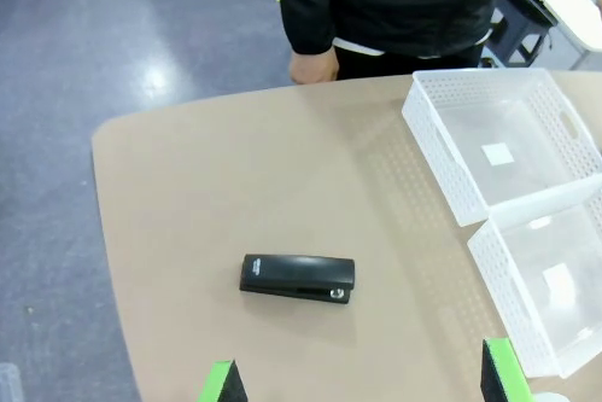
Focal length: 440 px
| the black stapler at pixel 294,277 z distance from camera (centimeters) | 42.7 |
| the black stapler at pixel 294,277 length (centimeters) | 11.3 |
